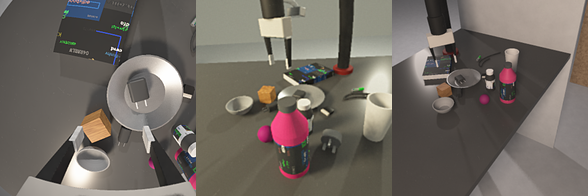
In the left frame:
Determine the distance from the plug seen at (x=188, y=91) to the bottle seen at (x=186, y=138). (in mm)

105

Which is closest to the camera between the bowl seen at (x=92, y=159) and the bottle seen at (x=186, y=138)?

bottle

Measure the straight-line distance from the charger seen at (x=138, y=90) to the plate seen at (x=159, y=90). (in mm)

53

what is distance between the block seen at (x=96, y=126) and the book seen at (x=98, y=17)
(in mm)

201

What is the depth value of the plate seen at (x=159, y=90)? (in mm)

237

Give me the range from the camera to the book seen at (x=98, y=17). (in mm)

193

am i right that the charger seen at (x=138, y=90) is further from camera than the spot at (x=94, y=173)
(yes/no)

No

